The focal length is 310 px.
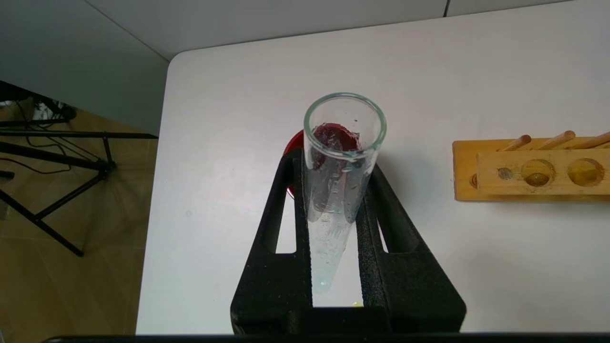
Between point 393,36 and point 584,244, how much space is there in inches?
11.71

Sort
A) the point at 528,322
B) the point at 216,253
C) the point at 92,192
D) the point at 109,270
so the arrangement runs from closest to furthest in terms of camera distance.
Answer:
the point at 528,322 → the point at 216,253 → the point at 109,270 → the point at 92,192

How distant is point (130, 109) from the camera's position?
0.783 metres

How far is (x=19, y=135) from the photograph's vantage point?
40.49 inches

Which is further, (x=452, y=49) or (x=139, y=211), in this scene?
(x=139, y=211)

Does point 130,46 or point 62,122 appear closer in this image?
point 130,46

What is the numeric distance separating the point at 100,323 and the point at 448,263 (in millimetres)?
1553

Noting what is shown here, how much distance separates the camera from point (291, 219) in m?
0.374

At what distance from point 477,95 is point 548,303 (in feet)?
0.724

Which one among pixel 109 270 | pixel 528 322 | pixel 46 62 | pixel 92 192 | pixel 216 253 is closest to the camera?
pixel 528 322

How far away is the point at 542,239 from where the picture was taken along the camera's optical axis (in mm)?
303

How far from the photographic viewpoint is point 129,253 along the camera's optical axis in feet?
4.453

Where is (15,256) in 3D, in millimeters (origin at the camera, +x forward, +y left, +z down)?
(1552, 1458, 445)

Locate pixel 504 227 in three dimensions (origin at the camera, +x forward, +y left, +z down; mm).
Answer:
(313, -208, 60)

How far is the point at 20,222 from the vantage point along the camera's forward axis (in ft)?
5.217

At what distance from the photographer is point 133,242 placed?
4.470 ft

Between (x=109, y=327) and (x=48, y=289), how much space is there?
0.414 meters

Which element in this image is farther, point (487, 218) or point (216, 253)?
point (216, 253)

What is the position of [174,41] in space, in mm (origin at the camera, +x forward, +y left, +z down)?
(445, 186, -186)

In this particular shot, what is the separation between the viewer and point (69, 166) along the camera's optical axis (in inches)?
60.63

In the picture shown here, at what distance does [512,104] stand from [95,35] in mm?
549

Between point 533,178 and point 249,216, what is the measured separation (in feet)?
0.974

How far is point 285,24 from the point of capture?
397 millimetres
